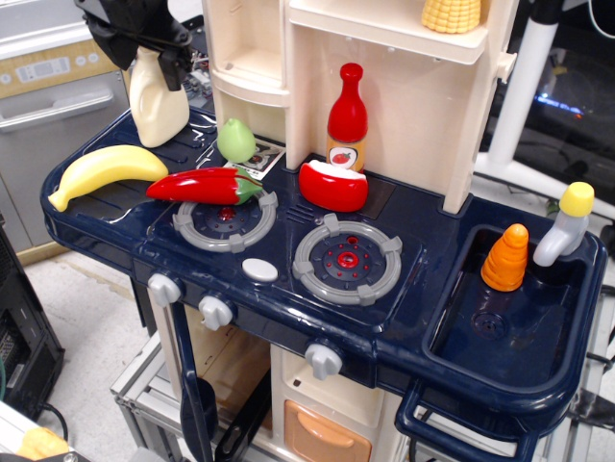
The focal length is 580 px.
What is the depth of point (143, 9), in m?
0.43
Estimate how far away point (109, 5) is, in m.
0.42
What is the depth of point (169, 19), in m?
0.44
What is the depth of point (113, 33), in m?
0.47
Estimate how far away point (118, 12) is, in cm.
42.3
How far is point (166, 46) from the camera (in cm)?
44.9
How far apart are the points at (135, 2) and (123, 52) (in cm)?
8.9
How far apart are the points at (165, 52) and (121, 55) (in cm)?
6.9
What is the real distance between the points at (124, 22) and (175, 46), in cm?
4.0
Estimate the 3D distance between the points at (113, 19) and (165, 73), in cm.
5.5
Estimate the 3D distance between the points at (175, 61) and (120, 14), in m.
0.05
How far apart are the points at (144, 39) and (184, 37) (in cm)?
4.2
